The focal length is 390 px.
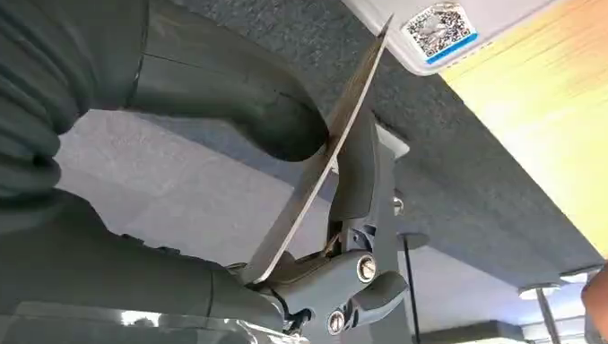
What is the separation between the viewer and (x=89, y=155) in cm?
156.5

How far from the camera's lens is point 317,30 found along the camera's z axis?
108.3cm

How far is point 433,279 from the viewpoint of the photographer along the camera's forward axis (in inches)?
117.82

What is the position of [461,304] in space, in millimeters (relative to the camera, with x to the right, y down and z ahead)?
(1571, 1320, 3726)

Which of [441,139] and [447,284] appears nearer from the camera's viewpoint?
[441,139]

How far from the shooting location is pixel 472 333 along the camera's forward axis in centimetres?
455.3

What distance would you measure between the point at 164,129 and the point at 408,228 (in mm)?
1421

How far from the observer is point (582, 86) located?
8.52 inches

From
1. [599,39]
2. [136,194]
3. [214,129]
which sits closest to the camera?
[599,39]

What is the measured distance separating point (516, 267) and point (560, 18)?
122.77 inches

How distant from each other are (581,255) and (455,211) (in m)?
1.387

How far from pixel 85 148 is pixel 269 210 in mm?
843

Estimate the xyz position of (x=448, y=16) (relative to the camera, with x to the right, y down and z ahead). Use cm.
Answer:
(5.5, -5.9, 14.5)

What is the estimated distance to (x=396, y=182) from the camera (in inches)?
69.00

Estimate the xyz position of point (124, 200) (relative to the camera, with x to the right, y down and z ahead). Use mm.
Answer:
(-843, 135, 1869)

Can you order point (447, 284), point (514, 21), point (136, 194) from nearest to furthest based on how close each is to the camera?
point (514, 21) < point (136, 194) < point (447, 284)

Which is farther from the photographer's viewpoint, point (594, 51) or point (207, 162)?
point (207, 162)

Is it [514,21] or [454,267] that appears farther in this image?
[454,267]

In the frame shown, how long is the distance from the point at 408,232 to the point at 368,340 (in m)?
1.282

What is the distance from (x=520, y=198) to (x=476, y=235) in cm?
46.1

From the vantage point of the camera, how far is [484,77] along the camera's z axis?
0.691ft

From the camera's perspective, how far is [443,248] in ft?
8.048

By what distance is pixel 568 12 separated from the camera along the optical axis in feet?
0.582
